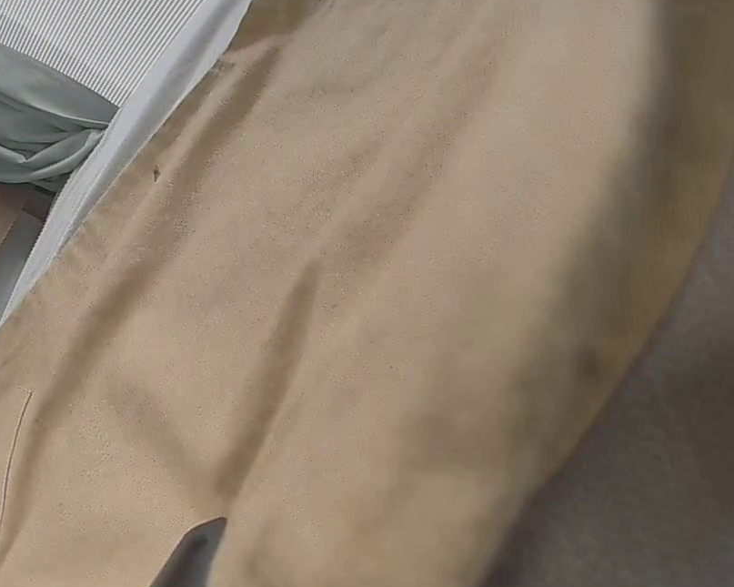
pixel (43, 126) distance to camera: 94.3 centimeters
farther from viewpoint pixel (179, 461) vs pixel (100, 16): Pixel (100, 16)
farther from lens, pixel (250, 61) or pixel (106, 582): Pixel (250, 61)
distance from pixel (100, 16) to pixel (147, 214): 111.6 centimeters
pixel (106, 452) depth from viewpoint: 11.9 centimeters
pixel (106, 582) to pixel (179, 461) straight line: 3.8 centimeters
pixel (147, 214) depth (from camera): 17.4 centimeters
distance from pixel (43, 126) to pixel (106, 452): 118.6 centimeters
